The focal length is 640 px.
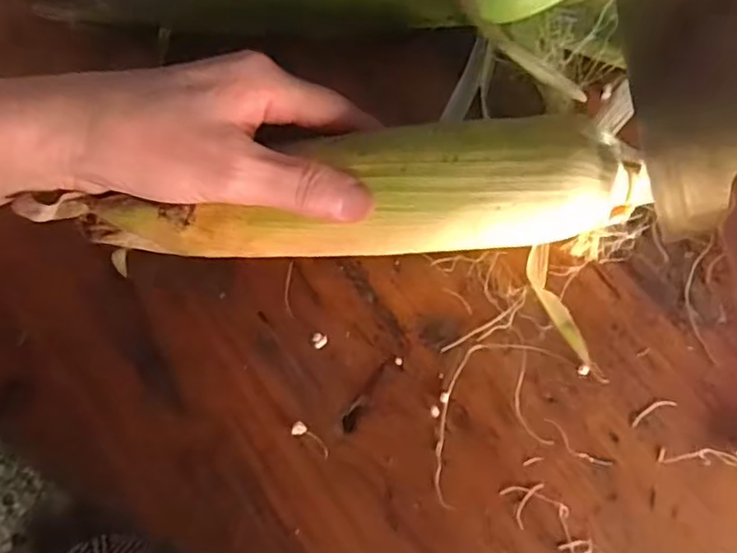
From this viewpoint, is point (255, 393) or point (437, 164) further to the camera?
point (255, 393)

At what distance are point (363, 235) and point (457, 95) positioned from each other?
12.1 centimetres

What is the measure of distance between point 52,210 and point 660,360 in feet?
0.98

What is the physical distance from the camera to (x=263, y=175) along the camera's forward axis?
0.803ft

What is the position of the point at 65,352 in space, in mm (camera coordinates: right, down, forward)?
(-153, 38, 314)

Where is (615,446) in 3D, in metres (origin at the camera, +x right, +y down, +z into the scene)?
(0.123, 0.085, 0.318)

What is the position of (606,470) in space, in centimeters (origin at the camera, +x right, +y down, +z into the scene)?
(11.7, 9.6, 31.4)

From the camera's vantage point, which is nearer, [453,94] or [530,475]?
[530,475]

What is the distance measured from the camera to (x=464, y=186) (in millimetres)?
282

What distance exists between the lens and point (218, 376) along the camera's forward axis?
0.31 meters

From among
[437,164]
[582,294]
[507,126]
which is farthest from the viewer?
[582,294]

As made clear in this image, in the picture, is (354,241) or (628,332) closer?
(354,241)

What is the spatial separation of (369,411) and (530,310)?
0.321 ft

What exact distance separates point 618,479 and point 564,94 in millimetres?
204

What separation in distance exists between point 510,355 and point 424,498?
8.4 cm

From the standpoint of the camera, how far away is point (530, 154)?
0.29m

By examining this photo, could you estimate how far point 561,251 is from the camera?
341 mm

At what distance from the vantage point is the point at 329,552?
0.29m

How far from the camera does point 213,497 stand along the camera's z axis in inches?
11.87

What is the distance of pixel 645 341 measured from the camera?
33.3cm

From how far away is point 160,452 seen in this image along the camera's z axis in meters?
0.30

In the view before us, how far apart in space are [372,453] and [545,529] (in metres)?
0.09

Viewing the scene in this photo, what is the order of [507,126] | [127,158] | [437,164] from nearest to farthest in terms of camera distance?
[127,158]
[437,164]
[507,126]
